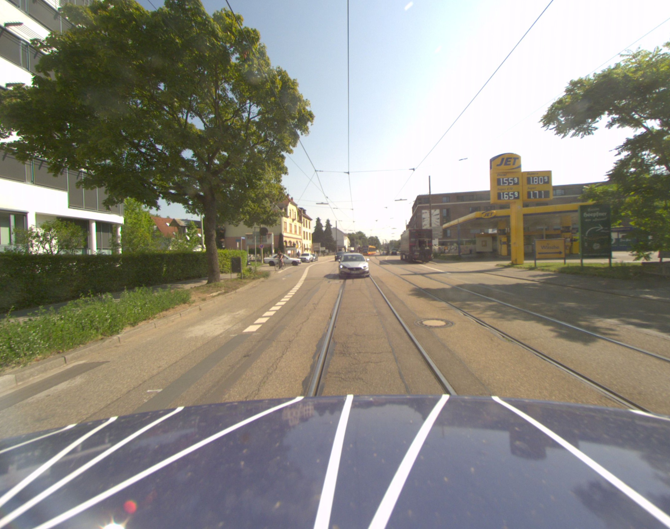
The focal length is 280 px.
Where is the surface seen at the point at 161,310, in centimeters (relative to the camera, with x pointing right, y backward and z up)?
(-449, -773, -118)

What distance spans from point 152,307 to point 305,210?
242 ft

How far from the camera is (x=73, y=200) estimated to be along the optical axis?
18544mm

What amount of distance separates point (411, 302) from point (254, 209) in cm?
1081

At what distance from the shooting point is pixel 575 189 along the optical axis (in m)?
69.5

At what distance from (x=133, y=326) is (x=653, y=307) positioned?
493 inches

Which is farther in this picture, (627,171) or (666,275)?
(627,171)

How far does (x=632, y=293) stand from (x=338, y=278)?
1254 centimetres

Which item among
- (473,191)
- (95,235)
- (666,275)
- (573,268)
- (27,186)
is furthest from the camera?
(473,191)

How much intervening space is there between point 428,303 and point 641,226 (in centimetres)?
1499

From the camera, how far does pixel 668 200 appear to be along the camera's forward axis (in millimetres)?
10875

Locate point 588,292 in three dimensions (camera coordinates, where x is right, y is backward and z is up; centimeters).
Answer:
(865, -917, -96)

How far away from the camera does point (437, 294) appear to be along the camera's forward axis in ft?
33.0

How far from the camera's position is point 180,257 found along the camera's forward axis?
15.9 metres

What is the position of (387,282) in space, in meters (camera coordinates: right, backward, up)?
(2.72, -14.11, -0.89)

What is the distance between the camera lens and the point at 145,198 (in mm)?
8656

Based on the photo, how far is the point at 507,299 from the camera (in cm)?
861

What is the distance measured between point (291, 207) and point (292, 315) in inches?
2315

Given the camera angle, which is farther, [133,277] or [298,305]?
[133,277]

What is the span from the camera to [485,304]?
814cm

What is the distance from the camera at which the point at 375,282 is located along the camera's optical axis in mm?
14266

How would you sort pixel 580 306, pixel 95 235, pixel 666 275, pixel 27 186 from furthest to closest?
pixel 95 235
pixel 27 186
pixel 666 275
pixel 580 306

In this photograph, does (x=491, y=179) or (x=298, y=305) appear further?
(x=491, y=179)
